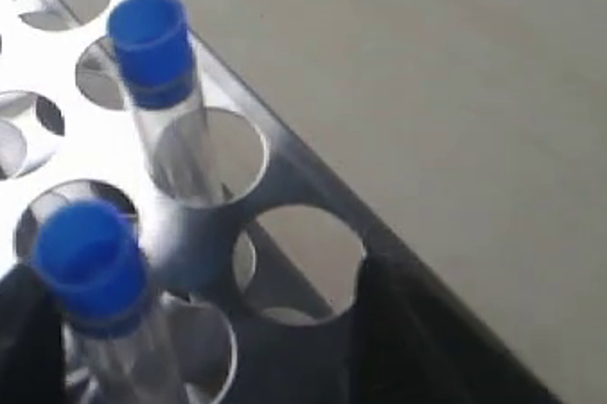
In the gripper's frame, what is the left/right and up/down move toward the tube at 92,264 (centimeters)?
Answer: Along its own axes, the gripper should go toward the tube at 92,264 by 1.4 cm left and 1.5 cm up.
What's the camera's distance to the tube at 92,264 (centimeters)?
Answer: The estimated depth of the tube at 92,264 from the camera is 10.5 cm.
